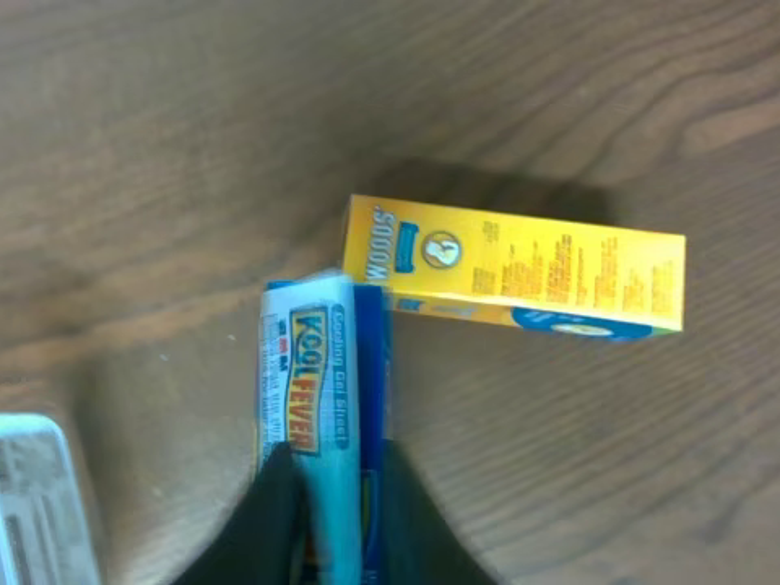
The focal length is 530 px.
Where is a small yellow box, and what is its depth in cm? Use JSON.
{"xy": [530, 273], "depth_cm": 21.7}
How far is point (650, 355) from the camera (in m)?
0.26
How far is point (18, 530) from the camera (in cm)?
20.8
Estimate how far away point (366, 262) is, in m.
0.22
